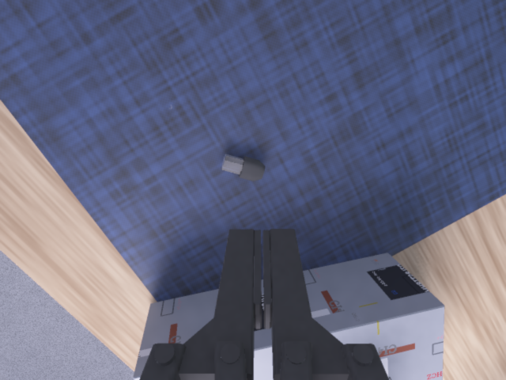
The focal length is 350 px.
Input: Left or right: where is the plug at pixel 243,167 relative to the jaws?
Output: My answer: left.
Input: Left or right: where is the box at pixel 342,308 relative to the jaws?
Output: My answer: right.
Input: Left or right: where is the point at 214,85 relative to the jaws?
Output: My answer: left.
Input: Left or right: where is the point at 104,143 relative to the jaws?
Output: My answer: left.
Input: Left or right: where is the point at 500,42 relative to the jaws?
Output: My answer: right.
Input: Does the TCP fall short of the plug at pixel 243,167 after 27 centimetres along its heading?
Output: no
